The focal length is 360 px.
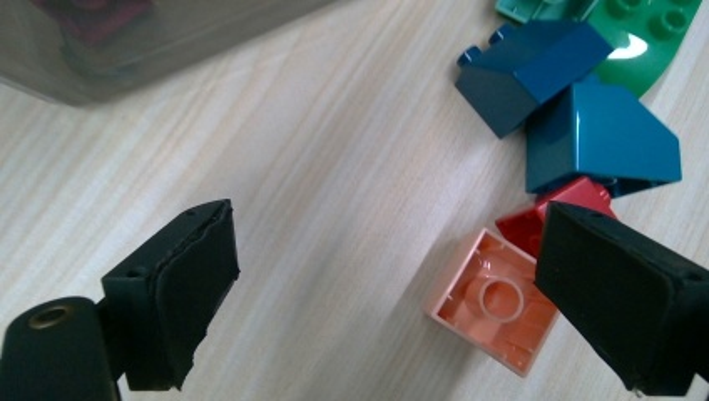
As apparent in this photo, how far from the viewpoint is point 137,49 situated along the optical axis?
0.13m

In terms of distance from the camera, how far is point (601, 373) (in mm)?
126

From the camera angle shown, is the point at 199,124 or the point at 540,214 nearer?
the point at 540,214

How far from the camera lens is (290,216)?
0.451ft

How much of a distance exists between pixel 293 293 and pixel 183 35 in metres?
0.10

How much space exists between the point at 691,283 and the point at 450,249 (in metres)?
0.08

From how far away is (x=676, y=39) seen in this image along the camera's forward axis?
0.13 meters

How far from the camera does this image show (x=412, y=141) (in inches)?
5.60

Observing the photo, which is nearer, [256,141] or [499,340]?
[499,340]

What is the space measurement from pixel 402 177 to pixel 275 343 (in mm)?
76

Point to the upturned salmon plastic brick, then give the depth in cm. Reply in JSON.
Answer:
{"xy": [497, 301], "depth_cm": 11.0}

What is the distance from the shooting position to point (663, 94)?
14.4 cm

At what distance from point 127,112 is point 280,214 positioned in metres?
0.08

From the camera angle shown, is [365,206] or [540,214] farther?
[365,206]

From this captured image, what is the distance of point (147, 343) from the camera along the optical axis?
2.48 inches

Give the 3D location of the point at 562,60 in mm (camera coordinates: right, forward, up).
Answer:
(66, 113, 44)

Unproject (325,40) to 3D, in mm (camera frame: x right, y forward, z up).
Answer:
(-12, 151, 67)

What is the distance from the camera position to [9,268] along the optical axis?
0.14m
